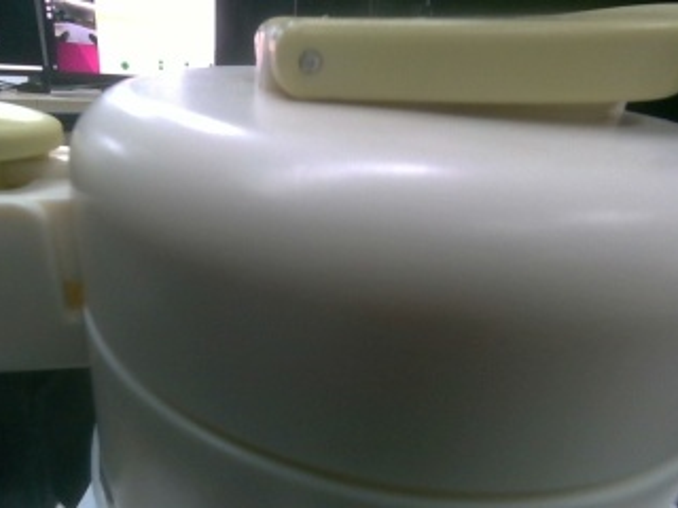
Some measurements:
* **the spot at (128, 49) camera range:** 4 ft.
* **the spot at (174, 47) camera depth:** 4 ft.
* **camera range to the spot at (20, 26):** 4 ft.
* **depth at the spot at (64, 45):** 4 ft.
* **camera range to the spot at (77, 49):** 4 ft.
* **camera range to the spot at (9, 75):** 4 ft.
